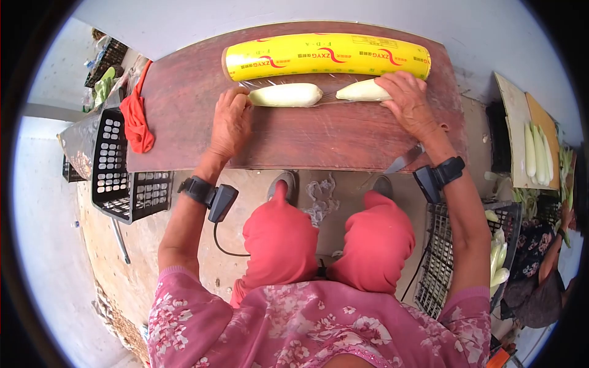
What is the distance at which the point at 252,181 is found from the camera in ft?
2.240

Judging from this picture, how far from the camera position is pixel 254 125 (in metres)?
0.379

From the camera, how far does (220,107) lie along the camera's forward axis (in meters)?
0.293

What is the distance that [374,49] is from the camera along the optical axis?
0.254 m

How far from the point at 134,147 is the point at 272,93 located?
43.1cm

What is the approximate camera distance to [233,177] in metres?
0.685

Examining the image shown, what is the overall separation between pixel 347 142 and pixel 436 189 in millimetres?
193

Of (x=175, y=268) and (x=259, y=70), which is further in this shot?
(x=259, y=70)

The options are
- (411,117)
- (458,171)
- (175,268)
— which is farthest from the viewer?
(411,117)

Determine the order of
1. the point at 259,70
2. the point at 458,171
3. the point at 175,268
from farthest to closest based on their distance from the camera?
1. the point at 259,70
2. the point at 458,171
3. the point at 175,268

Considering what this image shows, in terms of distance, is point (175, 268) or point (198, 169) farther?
point (198, 169)

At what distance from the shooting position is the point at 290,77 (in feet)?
1.177

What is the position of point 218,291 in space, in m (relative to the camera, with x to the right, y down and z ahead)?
(-0.389, 0.476, 0.731)

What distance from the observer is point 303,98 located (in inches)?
12.39

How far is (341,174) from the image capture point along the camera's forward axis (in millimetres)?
642

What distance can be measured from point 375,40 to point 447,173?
0.269 m

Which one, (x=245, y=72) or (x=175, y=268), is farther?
(x=245, y=72)

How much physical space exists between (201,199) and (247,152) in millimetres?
140

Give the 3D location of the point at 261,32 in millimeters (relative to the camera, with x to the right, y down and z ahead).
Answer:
(-102, -404, 352)

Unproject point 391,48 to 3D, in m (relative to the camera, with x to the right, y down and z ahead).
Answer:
(0.168, -0.265, 0.248)

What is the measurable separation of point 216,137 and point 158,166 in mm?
262

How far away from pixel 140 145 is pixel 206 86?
0.248 metres

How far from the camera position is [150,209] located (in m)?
0.591
